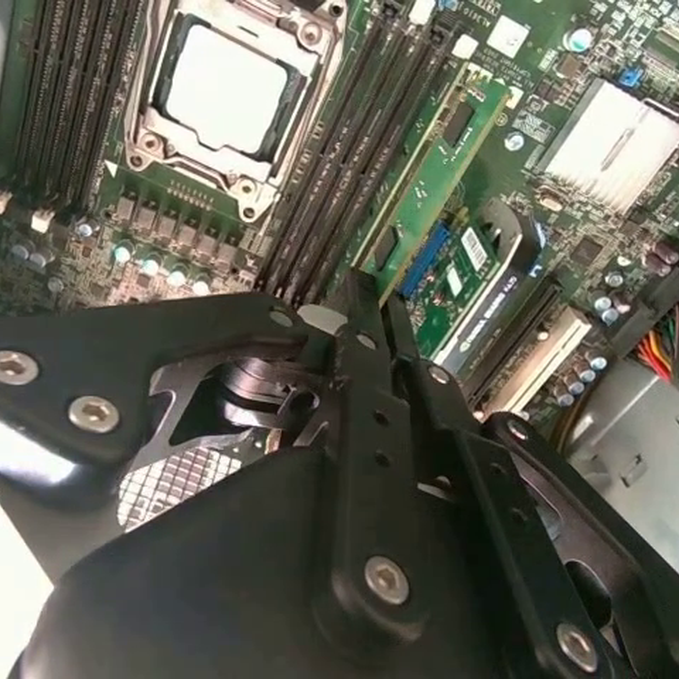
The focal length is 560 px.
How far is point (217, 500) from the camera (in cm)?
7.5
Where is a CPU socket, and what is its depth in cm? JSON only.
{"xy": [235, 77], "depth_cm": 22.9}
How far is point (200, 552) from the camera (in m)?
0.067
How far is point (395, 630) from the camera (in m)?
0.060
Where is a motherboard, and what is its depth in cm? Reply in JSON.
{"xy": [524, 161], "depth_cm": 24.9}
